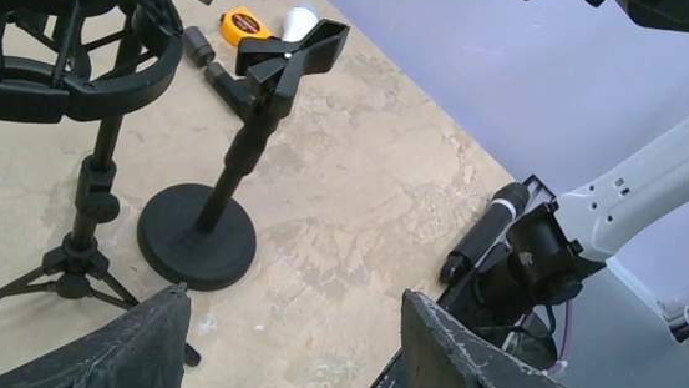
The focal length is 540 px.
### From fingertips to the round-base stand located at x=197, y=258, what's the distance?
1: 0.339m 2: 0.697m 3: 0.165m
1

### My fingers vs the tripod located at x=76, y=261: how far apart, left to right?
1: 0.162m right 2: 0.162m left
2

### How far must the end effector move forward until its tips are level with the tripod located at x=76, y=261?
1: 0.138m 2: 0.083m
1

